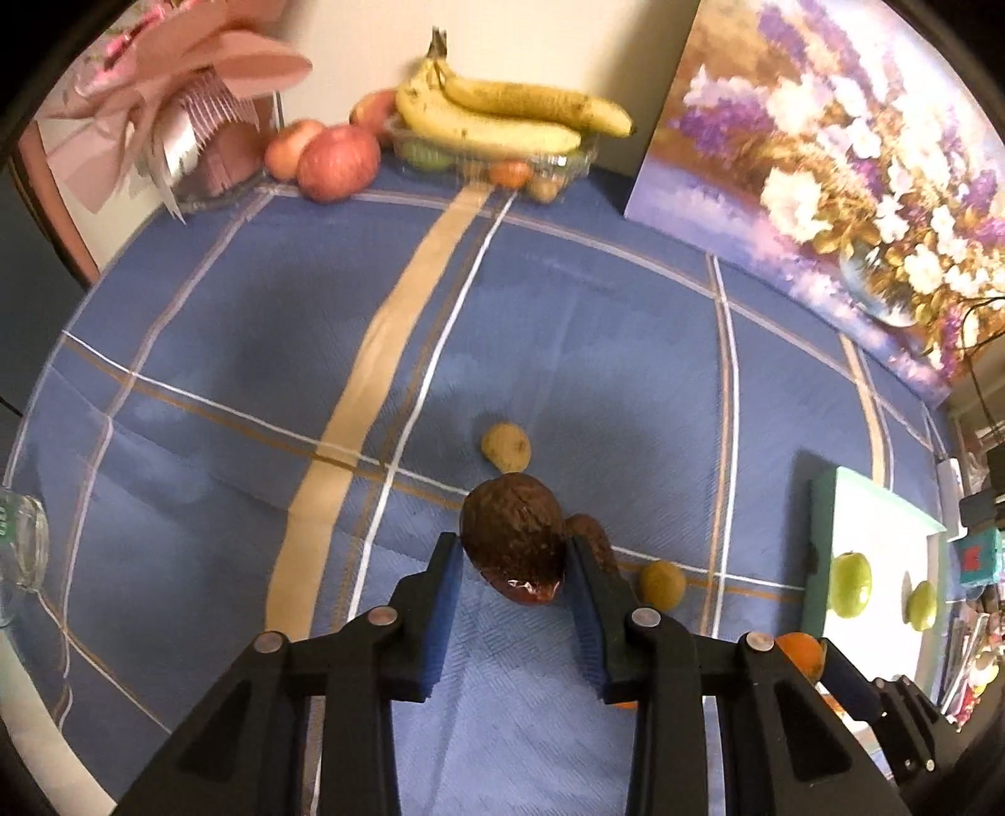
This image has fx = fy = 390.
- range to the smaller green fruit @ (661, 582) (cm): 17.6
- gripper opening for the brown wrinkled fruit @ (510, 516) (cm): 3.3
